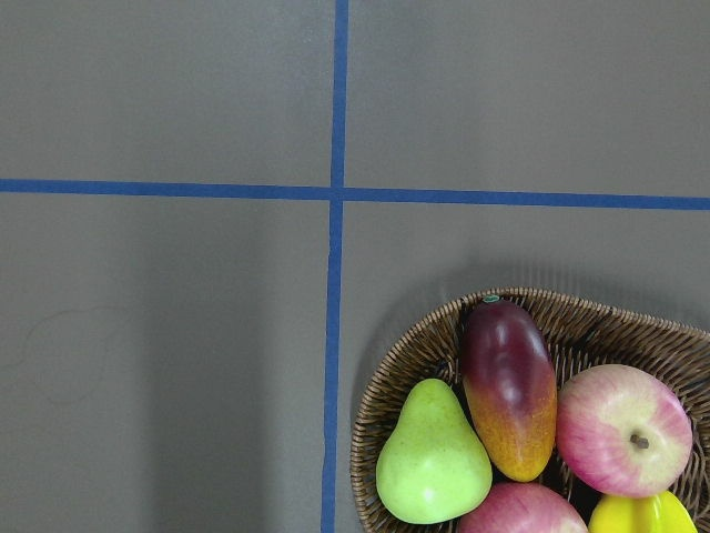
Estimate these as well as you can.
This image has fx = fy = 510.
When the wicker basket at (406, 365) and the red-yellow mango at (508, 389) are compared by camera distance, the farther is the wicker basket.
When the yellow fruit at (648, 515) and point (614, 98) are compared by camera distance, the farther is point (614, 98).
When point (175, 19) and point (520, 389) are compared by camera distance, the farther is point (175, 19).
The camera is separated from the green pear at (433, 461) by 31.9 centimeters.
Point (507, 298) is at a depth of 35.6 centimeters.
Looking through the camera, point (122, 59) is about 39.1 centimeters away.
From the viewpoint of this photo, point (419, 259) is 39.3 centimeters away.
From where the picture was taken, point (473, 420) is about 34.3 centimeters away.
